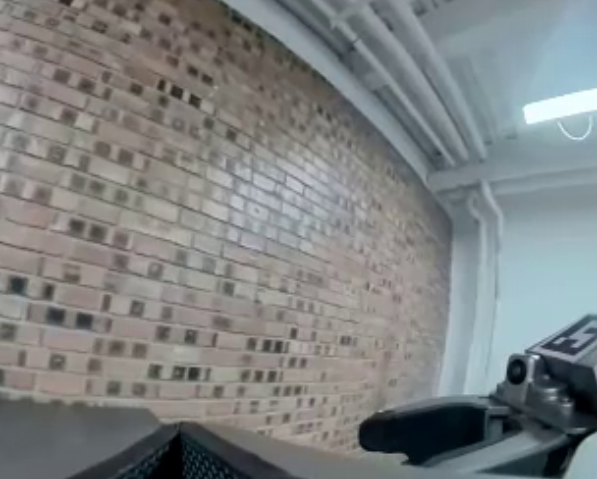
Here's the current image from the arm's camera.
> The surface at 309,269 — depth? [centimeters]
It's roughly 130.4 centimetres from the lens.
> Let me know whether the surface at 122,360 is farther from the camera than 140 centimetres.
no
> Which one's further back, the surface at 167,446 or the surface at 83,350?
It would be the surface at 83,350.
> Where along the depth axis is the surface at 217,315, counting from the camera? [centimeters]
Around 92.3 centimetres.
